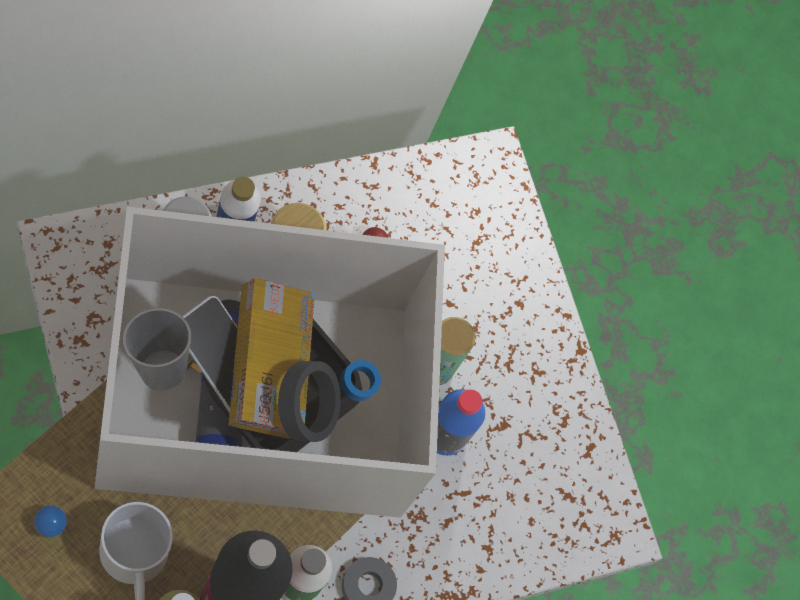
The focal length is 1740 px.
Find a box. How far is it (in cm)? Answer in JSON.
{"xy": [268, 352], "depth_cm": 214.9}
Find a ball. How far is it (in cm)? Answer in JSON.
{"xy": [50, 521], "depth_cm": 216.7}
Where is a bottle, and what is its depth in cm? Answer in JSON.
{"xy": [458, 420], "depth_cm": 223.1}
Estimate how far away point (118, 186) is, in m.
2.777
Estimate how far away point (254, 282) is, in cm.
216.5
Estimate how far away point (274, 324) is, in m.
2.164
